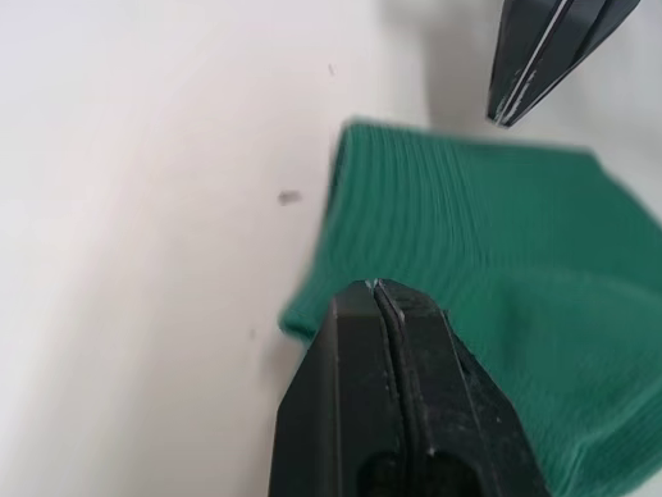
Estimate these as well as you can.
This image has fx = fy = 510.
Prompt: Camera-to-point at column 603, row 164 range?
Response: Approx. 19.1 cm.

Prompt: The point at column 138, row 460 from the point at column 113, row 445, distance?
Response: Approx. 0.8 cm.

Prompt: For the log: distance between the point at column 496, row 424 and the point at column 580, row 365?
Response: Approx. 6.7 cm.

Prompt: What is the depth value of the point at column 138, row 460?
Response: Approx. 12.8 cm.

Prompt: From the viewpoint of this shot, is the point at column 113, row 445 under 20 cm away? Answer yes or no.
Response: Yes.

